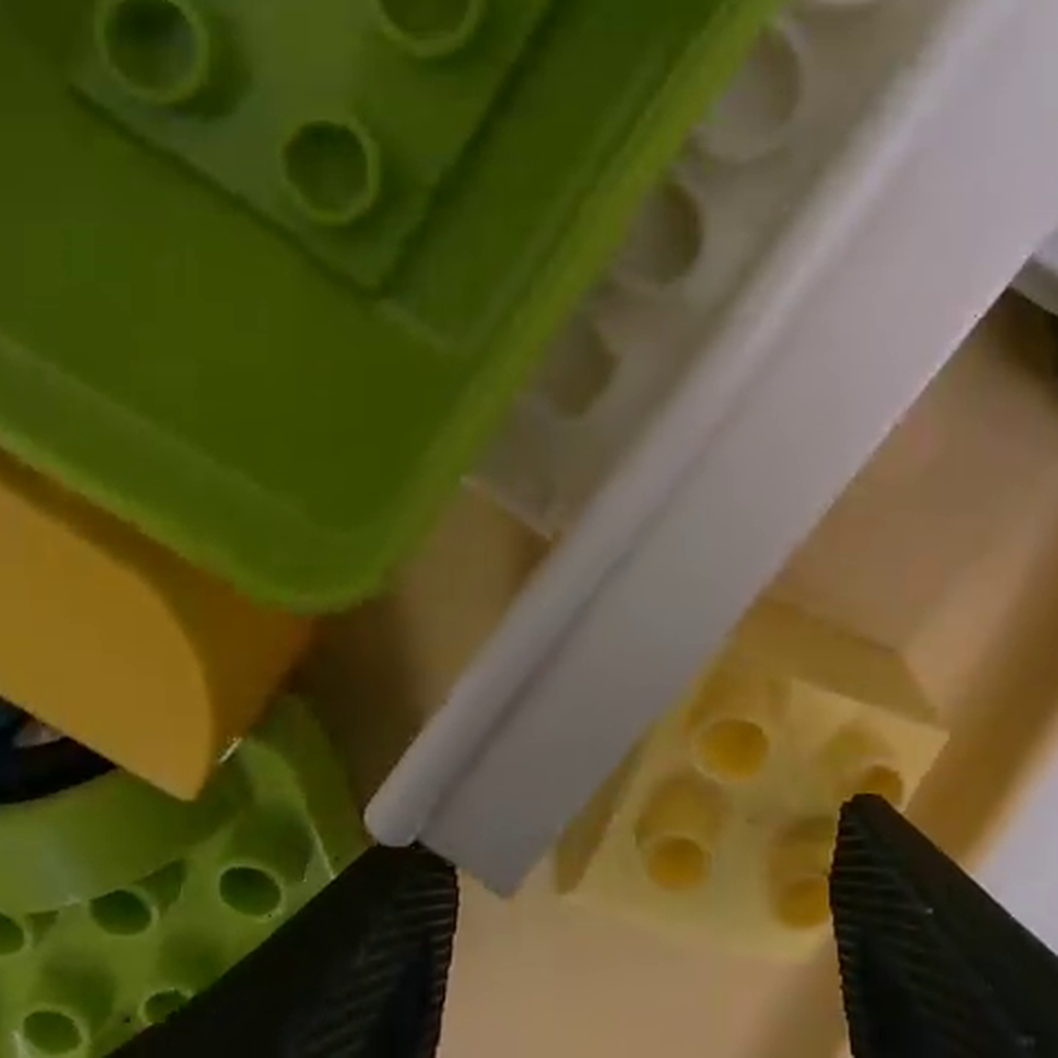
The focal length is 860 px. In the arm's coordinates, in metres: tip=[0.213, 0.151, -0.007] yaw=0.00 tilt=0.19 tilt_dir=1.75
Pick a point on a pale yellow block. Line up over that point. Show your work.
Pale yellow block: at (746, 796)
Spot straight below the gripper: (647, 849)
Gap right in the image ~ 0.011 m
Gap up in the image ~ 0.008 m
Image right, in the arm's axes = (cos(yaw), sin(yaw)) = (cos(0.00), sin(0.00)) = (1.000, 0.000)
Image up, in the arm's axes = (-sin(yaw), cos(yaw)) = (0.000, 1.000)
Move = gap right * image right + gap up * image up = 0.011 * (1.000, 0.000) + 0.008 * (0.000, 1.000) = (0.011, 0.008) m
Target = tip + move = (0.213, 0.151) + (0.011, 0.008) = (0.224, 0.159) m
Length of the move = sqrt(0.011**2 + 0.008**2) = 0.014 m
Lined up to begin with (within 0.02 m)? 0.014 < 0.02, so yes
